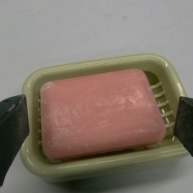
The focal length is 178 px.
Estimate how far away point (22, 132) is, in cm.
8.7
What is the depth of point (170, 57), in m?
0.186
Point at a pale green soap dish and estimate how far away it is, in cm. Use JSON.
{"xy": [90, 170], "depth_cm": 11.0}
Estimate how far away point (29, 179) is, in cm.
13.6
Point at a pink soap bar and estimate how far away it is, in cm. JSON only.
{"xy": [100, 113], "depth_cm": 11.2}
